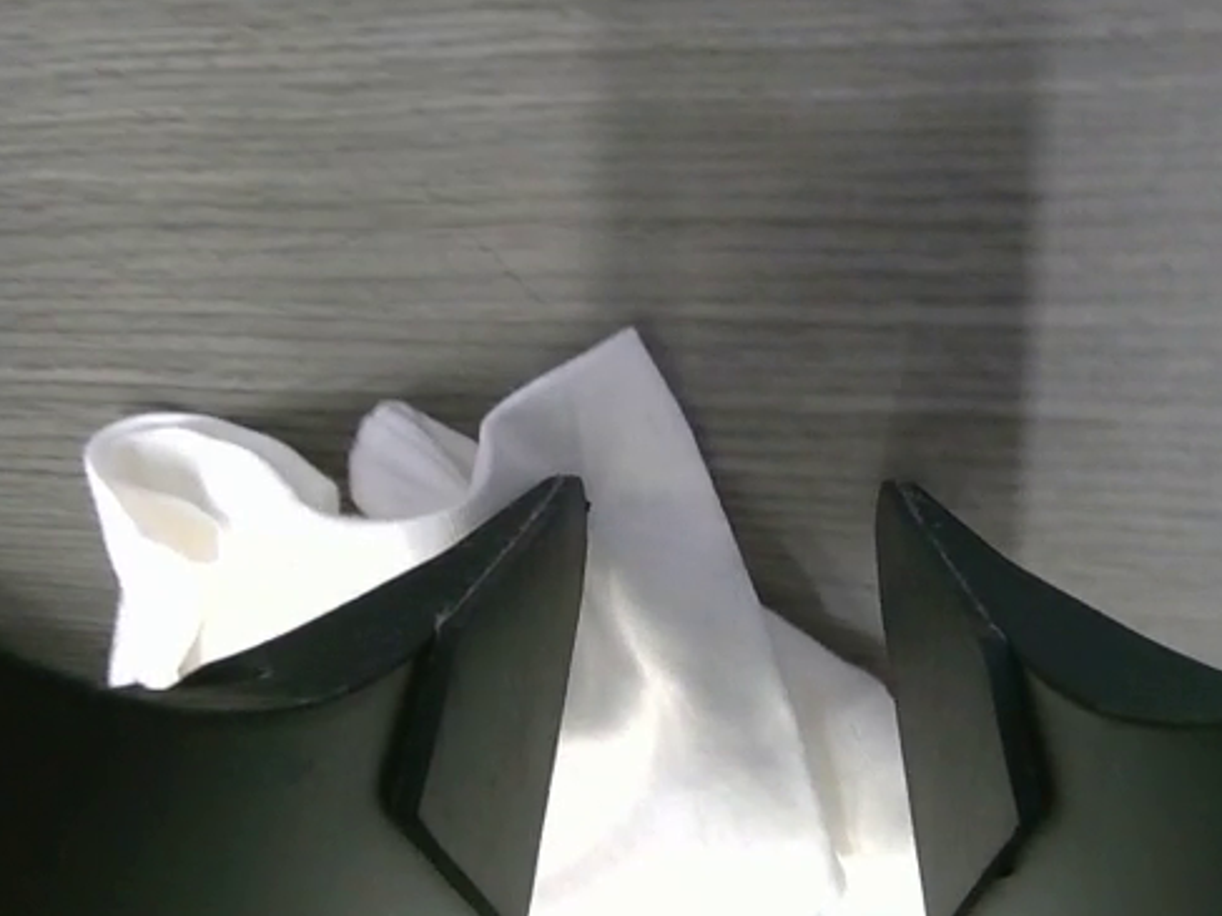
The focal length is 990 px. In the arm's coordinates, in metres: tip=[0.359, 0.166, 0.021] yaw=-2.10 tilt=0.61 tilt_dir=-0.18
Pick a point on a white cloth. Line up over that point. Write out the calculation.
White cloth: pixel (726, 846)
Going straight down, the gripper lands at: (733, 494)
Error right in the picture ≈ 0.002 m
Error up in the picture ≈ -0.058 m
Picture right, in the arm's axes = (cos(yaw), sin(yaw)) = (cos(-2.10), sin(-2.10)) = (-0.505, -0.863)
Picture up, in the arm's axes = (-sin(yaw), cos(yaw)) = (0.863, -0.505)
Move = error right * picture right + error up * picture up = 0.002 * (-0.505, -0.863) + (-0.058) * (0.863, -0.505) = (-0.051, 0.028) m
Target = tip + move = (0.359, 0.166) + (-0.051, 0.028) = (0.308, 0.194) m
Distance to move = sqrt((-0.051)^2 + 0.028^2) = 0.058 m
Already lined up (within 0.02 m)? 0.058 >= 0.02, so no
